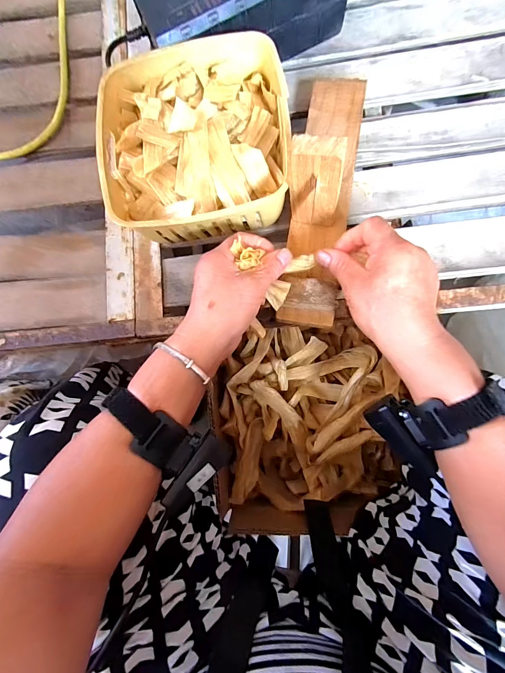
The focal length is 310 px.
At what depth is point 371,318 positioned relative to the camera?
253mm

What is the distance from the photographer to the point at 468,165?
349 mm

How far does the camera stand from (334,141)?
0.775 ft

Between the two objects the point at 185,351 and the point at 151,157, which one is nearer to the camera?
the point at 185,351

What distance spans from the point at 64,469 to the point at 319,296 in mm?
258

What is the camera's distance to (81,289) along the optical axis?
1.239ft

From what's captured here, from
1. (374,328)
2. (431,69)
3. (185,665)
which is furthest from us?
(431,69)

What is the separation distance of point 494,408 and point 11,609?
32.9 centimetres

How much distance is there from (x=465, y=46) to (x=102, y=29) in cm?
46.0

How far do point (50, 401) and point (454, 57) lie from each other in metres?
0.585

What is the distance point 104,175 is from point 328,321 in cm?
26.3

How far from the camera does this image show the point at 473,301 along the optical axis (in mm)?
327

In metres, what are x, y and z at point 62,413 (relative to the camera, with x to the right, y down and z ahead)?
(-0.182, 0.074, 0.301)

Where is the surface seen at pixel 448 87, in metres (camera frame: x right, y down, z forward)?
(0.226, -0.288, 0.362)

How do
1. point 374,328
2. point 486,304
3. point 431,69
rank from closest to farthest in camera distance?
point 374,328
point 486,304
point 431,69

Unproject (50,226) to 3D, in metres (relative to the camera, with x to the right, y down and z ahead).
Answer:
(-0.490, -0.267, 0.760)

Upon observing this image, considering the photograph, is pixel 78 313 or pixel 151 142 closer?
pixel 151 142

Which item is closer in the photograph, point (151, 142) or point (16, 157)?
point (151, 142)

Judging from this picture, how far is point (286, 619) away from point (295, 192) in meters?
0.406

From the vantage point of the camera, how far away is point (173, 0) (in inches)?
12.31

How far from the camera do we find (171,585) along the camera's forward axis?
0.995ft

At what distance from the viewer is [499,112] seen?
34.5 cm

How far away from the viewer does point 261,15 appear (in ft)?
1.055
